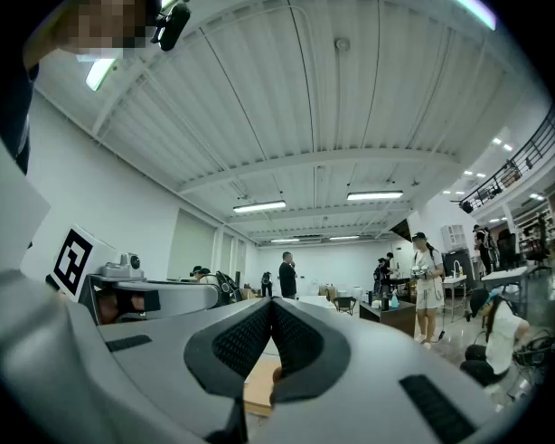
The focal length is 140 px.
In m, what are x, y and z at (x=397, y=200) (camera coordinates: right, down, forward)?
(3.248, -0.619, 3.001)

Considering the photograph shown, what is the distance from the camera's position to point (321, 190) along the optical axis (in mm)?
2823

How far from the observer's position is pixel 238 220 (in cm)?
395.9

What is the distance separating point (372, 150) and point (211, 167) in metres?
2.592

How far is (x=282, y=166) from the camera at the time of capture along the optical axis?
75.86 inches

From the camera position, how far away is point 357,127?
4.672ft

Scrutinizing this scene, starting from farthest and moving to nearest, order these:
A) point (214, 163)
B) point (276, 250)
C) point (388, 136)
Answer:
point (276, 250) > point (214, 163) > point (388, 136)

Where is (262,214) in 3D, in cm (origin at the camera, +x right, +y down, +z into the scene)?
(-42.4, -20.6, 384.0)

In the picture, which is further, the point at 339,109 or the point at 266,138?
the point at 266,138

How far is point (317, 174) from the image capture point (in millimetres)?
2358

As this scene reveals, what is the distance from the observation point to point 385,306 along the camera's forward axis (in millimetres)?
1089

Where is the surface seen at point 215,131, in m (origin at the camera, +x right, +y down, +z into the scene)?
(-0.803, -1.198, 1.513)

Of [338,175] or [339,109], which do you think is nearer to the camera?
[339,109]

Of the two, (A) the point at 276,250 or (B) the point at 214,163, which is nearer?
(B) the point at 214,163

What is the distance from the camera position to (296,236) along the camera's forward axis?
200.30 inches

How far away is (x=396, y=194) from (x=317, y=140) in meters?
1.957

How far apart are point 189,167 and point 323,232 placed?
4.436 meters

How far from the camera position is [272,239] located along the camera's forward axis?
5053 mm

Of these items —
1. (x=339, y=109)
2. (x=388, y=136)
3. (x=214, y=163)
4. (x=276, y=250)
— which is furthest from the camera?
(x=276, y=250)

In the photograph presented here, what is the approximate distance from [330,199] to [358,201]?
78.0 centimetres

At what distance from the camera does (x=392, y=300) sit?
3.659 feet

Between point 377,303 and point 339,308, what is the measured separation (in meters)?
1.663

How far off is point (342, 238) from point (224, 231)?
14.058ft
